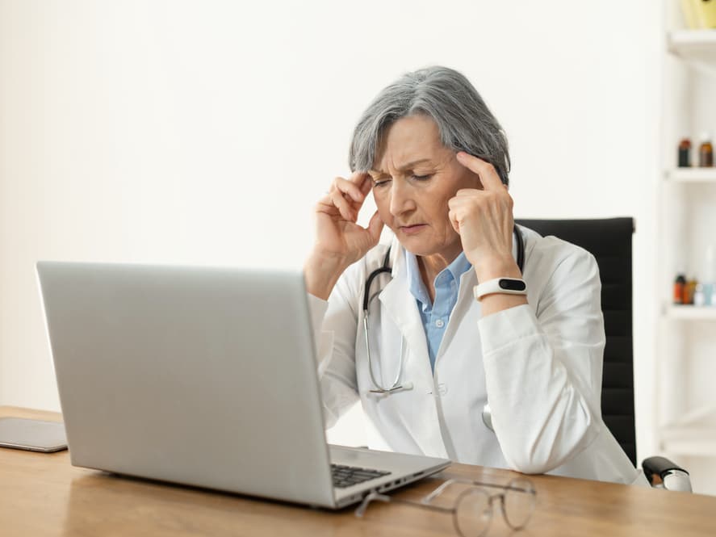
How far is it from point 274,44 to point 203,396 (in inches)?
98.9

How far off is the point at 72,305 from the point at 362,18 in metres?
2.32

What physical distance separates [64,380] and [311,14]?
2388 millimetres

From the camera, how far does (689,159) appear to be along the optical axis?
8.85 ft

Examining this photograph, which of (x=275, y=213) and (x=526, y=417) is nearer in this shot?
(x=526, y=417)

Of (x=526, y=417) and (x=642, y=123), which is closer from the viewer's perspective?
(x=526, y=417)

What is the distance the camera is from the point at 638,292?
112 inches

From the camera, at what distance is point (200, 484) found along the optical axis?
106 cm

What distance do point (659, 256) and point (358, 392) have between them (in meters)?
1.35

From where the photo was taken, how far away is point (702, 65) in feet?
9.17

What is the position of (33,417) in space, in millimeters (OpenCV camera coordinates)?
(-598, 275, 1617)

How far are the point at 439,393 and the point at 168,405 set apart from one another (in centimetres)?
65

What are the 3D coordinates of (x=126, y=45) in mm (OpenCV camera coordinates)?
(-929, -893, 3525)

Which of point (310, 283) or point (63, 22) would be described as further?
point (63, 22)

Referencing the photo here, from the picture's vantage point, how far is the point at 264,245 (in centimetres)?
336

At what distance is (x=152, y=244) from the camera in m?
3.53

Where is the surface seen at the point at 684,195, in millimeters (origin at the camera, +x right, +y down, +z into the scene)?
(1036, -233, 2821)

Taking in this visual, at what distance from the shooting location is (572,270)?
1537mm

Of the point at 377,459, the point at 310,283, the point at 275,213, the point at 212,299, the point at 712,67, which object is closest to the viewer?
the point at 212,299

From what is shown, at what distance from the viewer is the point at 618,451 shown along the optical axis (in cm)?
148

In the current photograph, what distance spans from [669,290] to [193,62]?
1950 millimetres

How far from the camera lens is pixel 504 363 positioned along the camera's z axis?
1.30 meters

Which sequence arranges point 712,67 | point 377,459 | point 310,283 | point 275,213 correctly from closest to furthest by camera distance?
point 377,459
point 310,283
point 712,67
point 275,213
